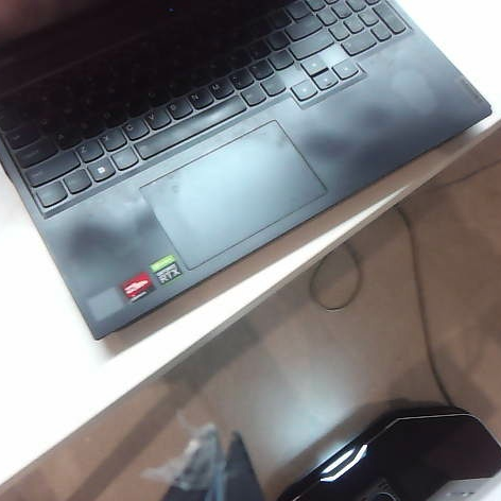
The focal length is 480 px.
[INFO] end effector tip to the touchpad distance: 28.2 centimetres
